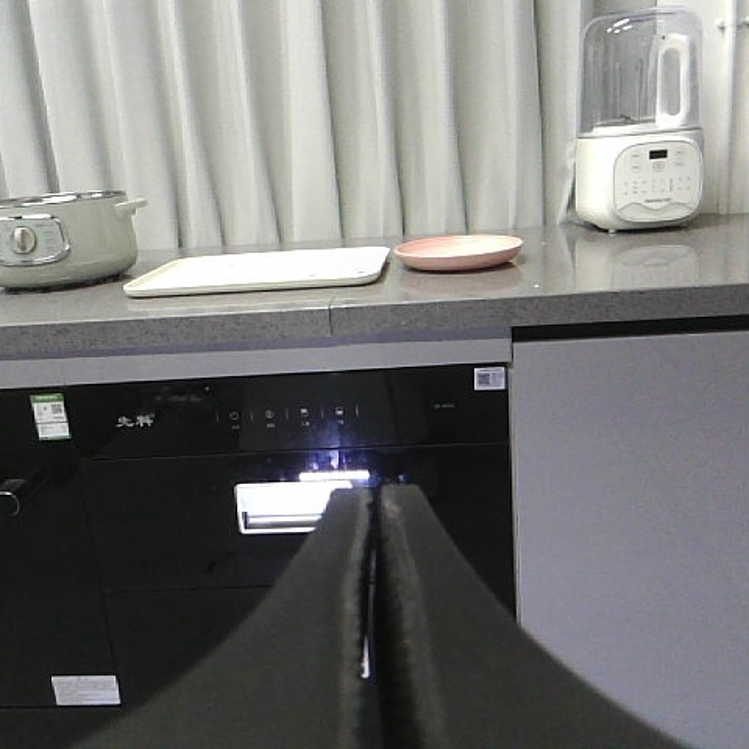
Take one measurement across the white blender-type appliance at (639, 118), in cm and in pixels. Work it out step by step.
Real size ~ 21.4 cm
Endpoints: (579, 118), (698, 118)
Size in the image = 698 - 579 = 119 px
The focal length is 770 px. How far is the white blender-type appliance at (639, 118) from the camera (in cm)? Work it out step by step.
Distance = focal length * real size / size in the image = 770 * 21.4 / 119 = 138.5 cm
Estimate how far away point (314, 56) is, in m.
1.481
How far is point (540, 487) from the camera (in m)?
1.037
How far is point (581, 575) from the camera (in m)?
1.072
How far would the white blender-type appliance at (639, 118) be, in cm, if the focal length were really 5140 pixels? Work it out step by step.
Distance = focal length * real size / size in the image = 5140 * 21.4 / 119 = 924.3 cm
